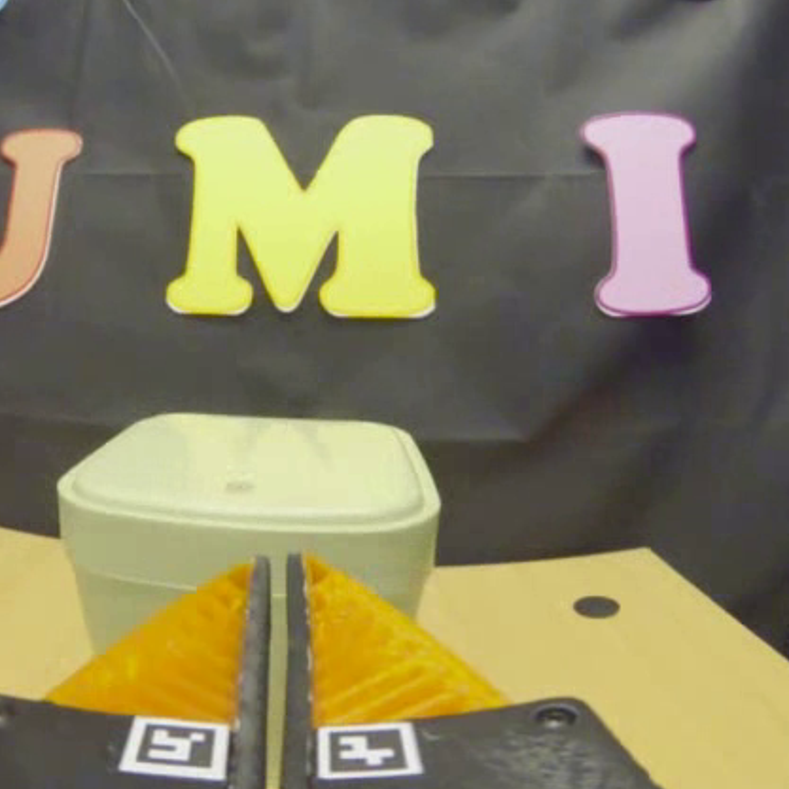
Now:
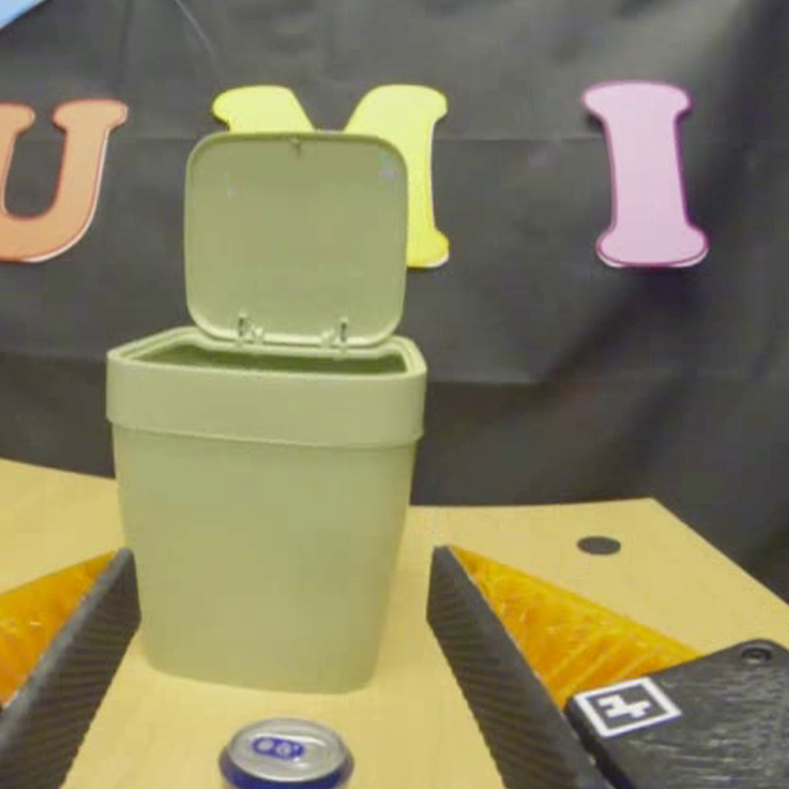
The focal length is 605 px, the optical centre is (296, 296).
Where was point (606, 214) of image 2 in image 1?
[605, 259]
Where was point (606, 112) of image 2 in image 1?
[606, 146]
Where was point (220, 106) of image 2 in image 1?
[184, 138]
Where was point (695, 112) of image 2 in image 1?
[700, 146]
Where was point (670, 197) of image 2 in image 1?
[674, 240]
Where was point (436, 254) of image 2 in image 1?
[421, 304]
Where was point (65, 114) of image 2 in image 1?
[14, 145]
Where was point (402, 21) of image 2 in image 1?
[384, 42]
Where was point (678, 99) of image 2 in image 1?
[683, 132]
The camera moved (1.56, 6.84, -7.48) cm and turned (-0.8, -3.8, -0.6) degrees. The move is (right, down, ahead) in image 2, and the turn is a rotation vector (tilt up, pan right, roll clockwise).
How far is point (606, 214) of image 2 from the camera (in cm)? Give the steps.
Match in image 1: (605, 259)
Lens distortion: too large to triangulate
Depth by eye ≈ 75.8 cm
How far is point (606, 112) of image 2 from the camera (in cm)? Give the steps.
Match in image 1: (606, 146)
Lens distortion: too large to triangulate
Depth by eye ≈ 75.6 cm
